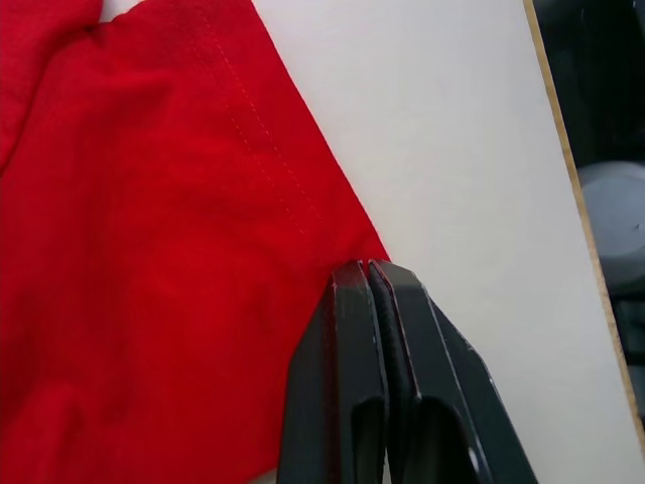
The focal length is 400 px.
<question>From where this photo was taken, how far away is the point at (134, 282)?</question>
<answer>~3.7 inches</answer>
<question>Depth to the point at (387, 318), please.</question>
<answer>~2.7 inches</answer>
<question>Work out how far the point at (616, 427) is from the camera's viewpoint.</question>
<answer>~4.2 inches</answer>
